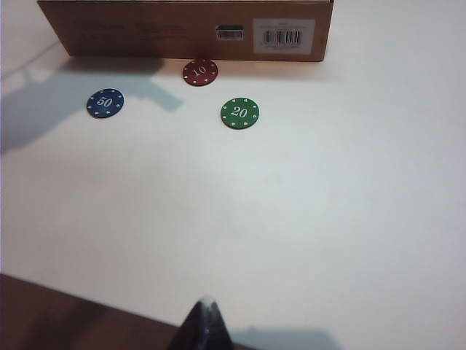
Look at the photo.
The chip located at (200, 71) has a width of 3.9 centimeters.
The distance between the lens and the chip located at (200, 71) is 36.0 centimeters.
